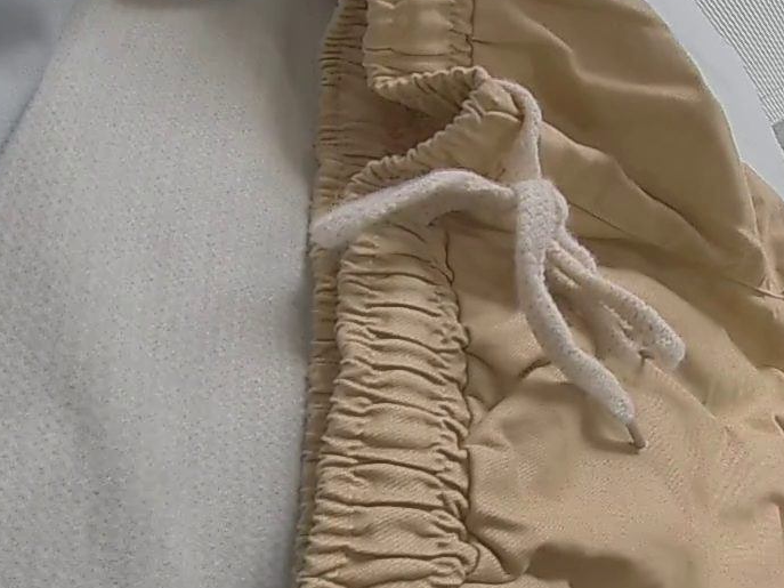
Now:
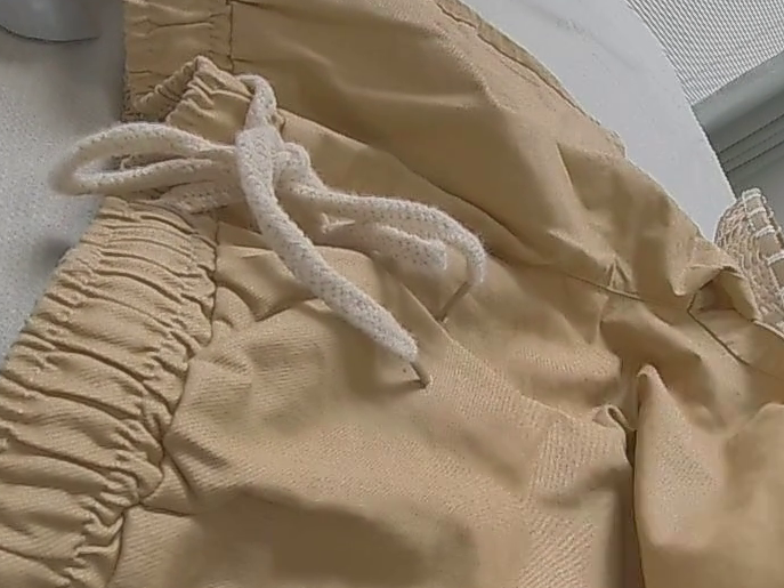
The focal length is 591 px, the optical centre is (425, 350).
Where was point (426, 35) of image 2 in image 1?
[650, 23]
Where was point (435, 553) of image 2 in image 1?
[674, 582]
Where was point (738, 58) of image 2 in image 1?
out of view
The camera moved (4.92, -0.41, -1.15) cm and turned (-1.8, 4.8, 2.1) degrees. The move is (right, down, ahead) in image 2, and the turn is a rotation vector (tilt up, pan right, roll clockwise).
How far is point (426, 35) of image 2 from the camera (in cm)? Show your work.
In image 1: (650, 23)
Lens distortion: too large to triangulate
Depth by eye ≈ 16.5 cm
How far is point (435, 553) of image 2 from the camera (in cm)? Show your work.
In image 1: (674, 582)
Lens distortion: too large to triangulate
Depth by eye ≈ 15.5 cm
